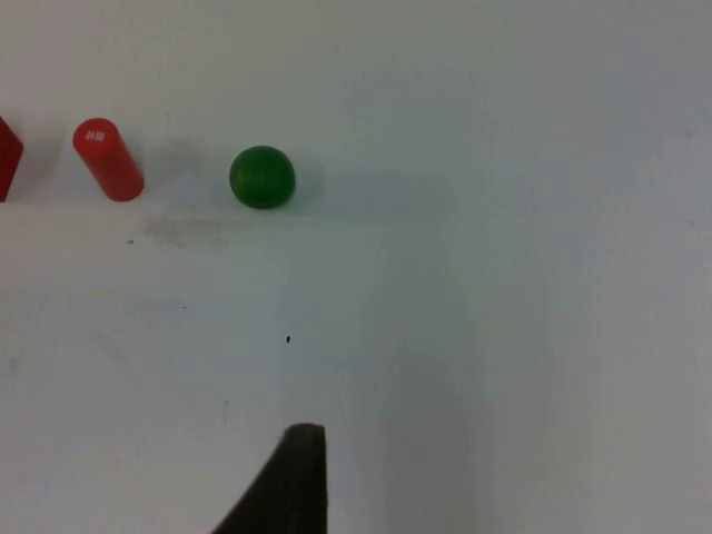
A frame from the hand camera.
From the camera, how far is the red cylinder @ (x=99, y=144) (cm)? 42.6
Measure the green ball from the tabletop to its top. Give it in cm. 3.9
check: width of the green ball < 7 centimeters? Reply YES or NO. YES
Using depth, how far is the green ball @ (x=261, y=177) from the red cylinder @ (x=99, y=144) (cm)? 10.1
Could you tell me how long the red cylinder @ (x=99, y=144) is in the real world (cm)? 6.2
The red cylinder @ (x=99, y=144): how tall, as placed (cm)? 6.1
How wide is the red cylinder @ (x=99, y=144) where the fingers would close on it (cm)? 2.7
